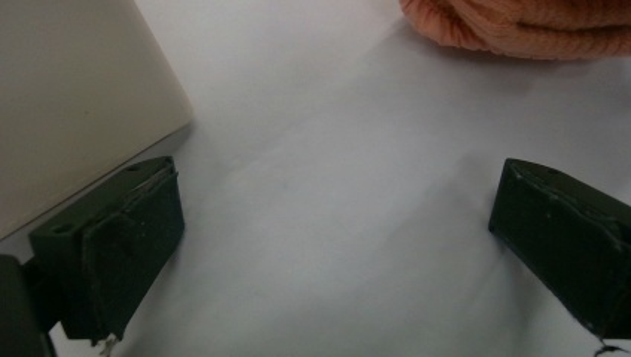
**Measure the straight-line distance from the point at (564,333) to the gloves at (521,29).**
about 3.5 inches

**Quick check: how far is the point at (283,46) from the point at (319,258)?**
about 3.1 inches

**What distance is the gloves at (521,29) from the camera at?**
about 4.0 inches

**Estimate the camera's range to the point at (36,24).**
about 2.4 inches

**From the camera's point of view, which is nearer: the point at (475,88) or the point at (564,333)?**
the point at (564,333)

